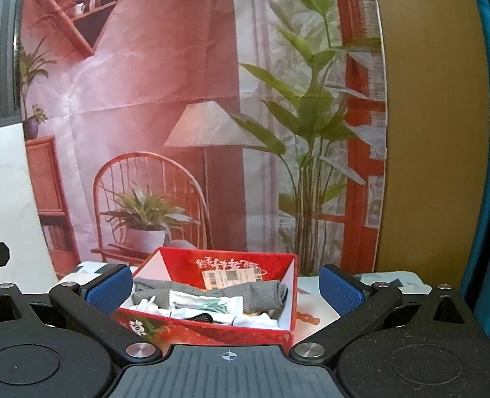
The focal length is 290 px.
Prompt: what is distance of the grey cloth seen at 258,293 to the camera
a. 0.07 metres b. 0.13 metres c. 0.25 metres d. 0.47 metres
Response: d

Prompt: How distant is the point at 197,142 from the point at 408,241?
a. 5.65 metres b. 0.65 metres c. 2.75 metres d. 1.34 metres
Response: b

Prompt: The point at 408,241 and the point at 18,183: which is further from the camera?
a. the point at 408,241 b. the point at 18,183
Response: b

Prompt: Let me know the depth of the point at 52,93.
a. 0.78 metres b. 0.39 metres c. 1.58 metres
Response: a

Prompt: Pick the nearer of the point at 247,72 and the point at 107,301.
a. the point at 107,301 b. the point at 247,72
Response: a

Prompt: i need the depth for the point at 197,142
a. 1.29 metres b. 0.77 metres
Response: b

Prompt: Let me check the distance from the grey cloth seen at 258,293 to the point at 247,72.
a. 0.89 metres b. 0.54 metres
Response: b

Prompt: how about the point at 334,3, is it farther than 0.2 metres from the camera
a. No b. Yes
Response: b

